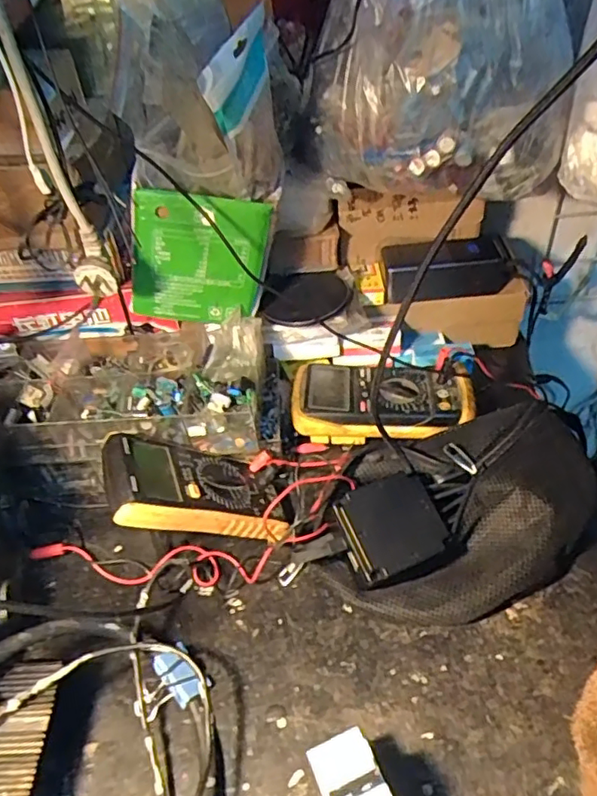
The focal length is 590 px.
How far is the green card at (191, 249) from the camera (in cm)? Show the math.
Endpoints: (133, 250), (268, 250)
Actual size ≈ 12.7 cm
Size in pixels = 268 − 133 = 135 px
Distance = focal length × actual size / size in pixels = 590 × 12.7 / 135 = 55.5 cm
